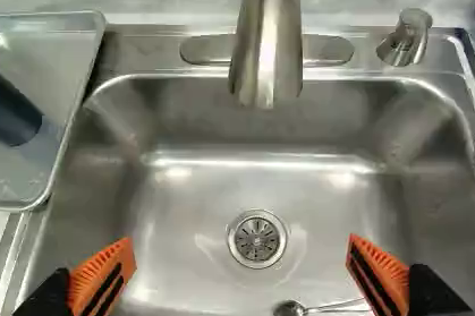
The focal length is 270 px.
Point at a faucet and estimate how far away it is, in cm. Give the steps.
Location: (266, 61)
Edge pixels: (242, 3), (299, 3)
Apparent size = 299 - 242 = 57 px
Actual size ≈ 3.6 cm
Distance = focal length * actual size / apparent size = 270 * 3.6 / 57 = 17.1 cm
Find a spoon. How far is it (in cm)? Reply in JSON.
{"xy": [289, 312], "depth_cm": 48.1}
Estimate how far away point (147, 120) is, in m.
0.49
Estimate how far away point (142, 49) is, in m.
0.43
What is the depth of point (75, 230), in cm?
37.9
